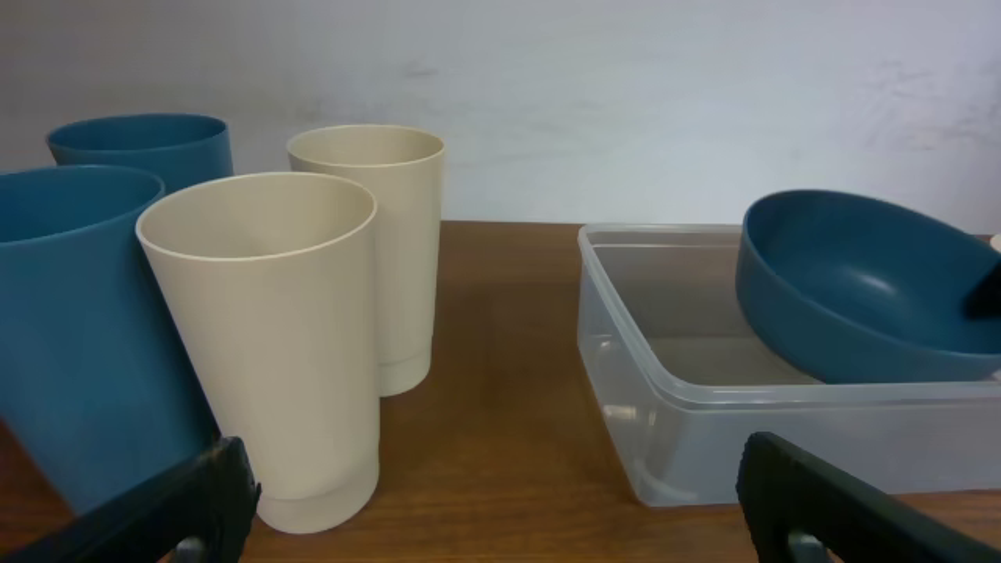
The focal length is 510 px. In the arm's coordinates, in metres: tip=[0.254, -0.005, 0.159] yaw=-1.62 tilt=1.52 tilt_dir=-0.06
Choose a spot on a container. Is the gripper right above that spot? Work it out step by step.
Container: pixel (696, 388)
Where the gripper would land: below the image
Offset right in the image ≈ 0.096 m
Offset up in the image ≈ 0.113 m
Image right, in the arm's axes = (cos(yaw), sin(yaw)) = (cos(-1.62), sin(-1.62)) = (-0.049, -0.999)
Image up, in the arm's axes = (-sin(yaw), cos(yaw)) = (0.999, -0.049)
Move = offset right * image right + offset up * image up = 0.096 * (-0.049, -0.999) + 0.113 * (0.999, -0.049) = (0.108, -0.101) m
Goal = tip + move = (0.254, -0.005) + (0.108, -0.101) = (0.362, -0.106) m
Length of the move = sqrt(0.108^2 + (-0.101)^2) = 0.148 m
Lined up (within 0.02 m)? 0.148 >= 0.02, so no
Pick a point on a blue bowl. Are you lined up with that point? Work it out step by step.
Blue bowl: pixel (861, 272)
Where the gripper would land: below the image
Offset right in the image ≈ 0.271 m
Offset up in the image ≈ 0.260 m
Image right, in the arm's axes = (cos(yaw), sin(yaw)) = (cos(-1.62), sin(-1.62)) = (-0.049, -0.999)
Image up, in the arm's axes = (-sin(yaw), cos(yaw)) = (0.999, -0.049)
Move = offset right * image right + offset up * image up = 0.271 * (-0.049, -0.999) + 0.260 * (0.999, -0.049) = (0.246, -0.283) m
Goal = tip + move = (0.254, -0.005) + (0.246, -0.283) = (0.500, -0.288) m
Length of the move = sqrt(0.246^2 + (-0.283)^2) = 0.375 m
Lined up (within 0.02 m)? 0.375 >= 0.02, so no
